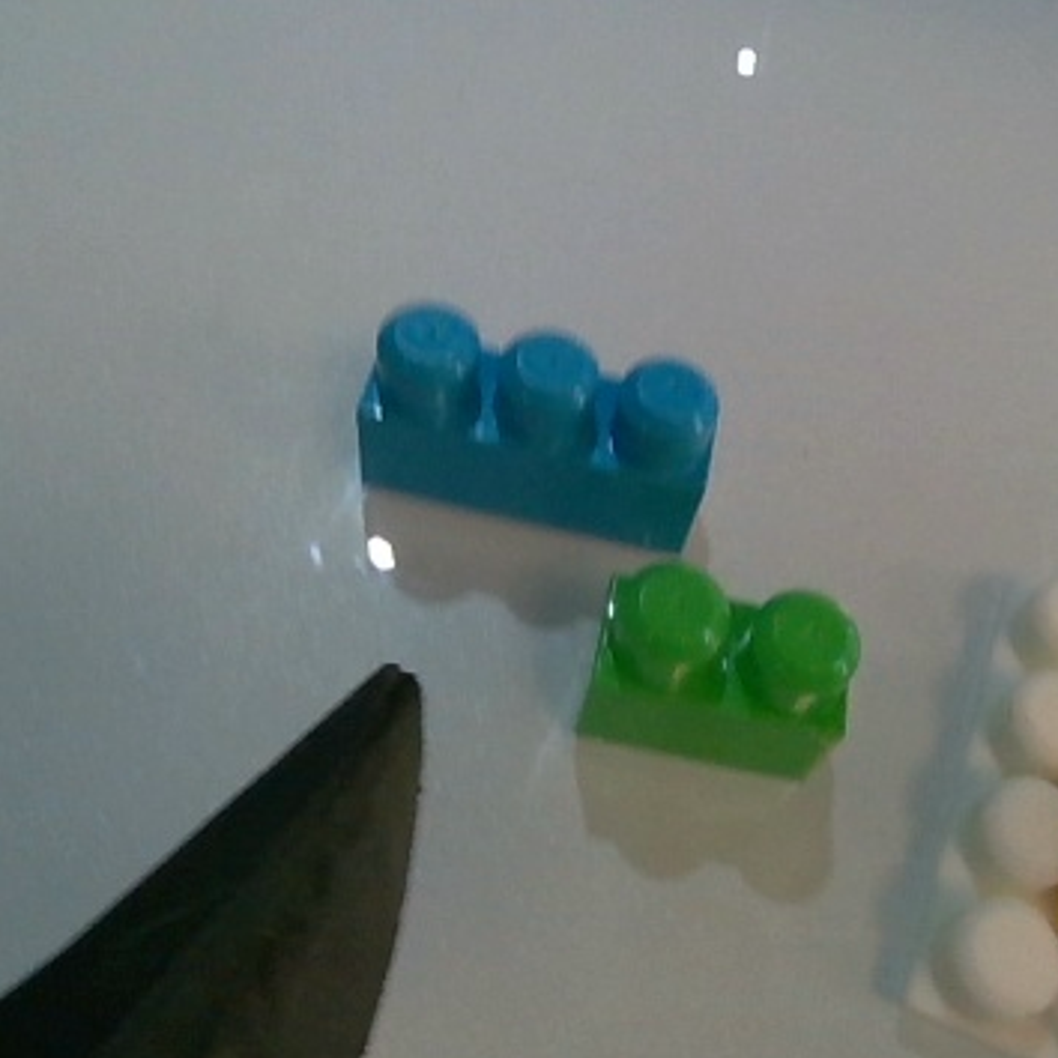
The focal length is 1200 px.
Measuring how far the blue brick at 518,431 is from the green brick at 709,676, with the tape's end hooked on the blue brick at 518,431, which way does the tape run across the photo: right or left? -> Right
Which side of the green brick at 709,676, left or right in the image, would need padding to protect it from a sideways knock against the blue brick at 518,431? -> Left
